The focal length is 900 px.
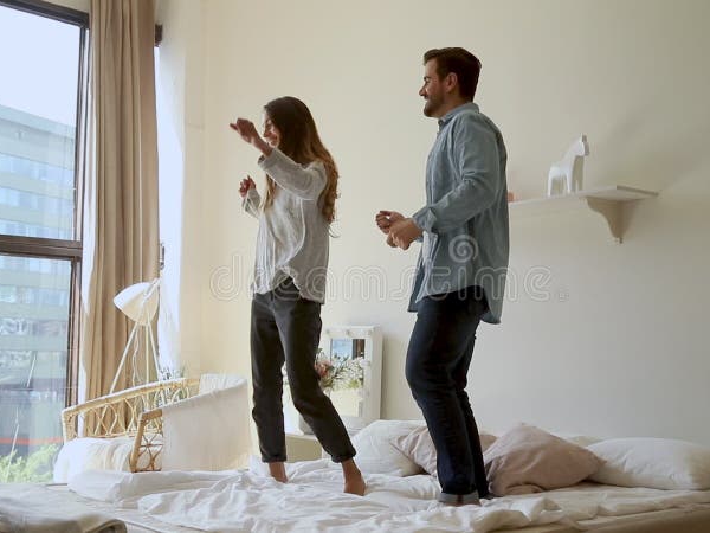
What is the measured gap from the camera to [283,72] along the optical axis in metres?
4.85

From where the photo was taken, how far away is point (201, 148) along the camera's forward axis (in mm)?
5351

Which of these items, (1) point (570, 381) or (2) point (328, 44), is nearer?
(1) point (570, 381)

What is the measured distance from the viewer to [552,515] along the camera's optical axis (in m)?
1.96

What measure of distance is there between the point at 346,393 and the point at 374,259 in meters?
0.63

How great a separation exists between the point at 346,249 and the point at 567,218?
1337 millimetres

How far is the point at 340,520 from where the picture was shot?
1.92 meters

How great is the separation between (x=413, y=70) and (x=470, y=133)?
6.05 feet

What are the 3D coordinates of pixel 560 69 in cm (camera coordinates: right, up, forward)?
(77, 74, 335)

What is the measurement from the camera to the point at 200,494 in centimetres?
227

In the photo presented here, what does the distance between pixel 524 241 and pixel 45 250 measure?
2.84 metres

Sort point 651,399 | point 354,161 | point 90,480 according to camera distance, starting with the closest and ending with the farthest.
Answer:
point 90,480 → point 651,399 → point 354,161

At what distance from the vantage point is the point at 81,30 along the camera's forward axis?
538 cm

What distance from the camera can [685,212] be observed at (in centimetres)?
291

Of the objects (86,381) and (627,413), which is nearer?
(627,413)

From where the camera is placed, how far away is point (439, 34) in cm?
389

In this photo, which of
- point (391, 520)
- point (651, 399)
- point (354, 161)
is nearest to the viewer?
point (391, 520)

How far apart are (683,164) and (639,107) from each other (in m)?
0.27

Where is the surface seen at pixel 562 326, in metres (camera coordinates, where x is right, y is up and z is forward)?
(0.76, -0.22, 3.29)

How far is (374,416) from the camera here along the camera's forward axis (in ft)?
13.0

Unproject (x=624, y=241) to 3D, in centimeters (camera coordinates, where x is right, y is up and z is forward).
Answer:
(93, 9, 309)

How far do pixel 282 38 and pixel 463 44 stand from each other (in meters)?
1.43

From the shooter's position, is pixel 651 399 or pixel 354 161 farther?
pixel 354 161
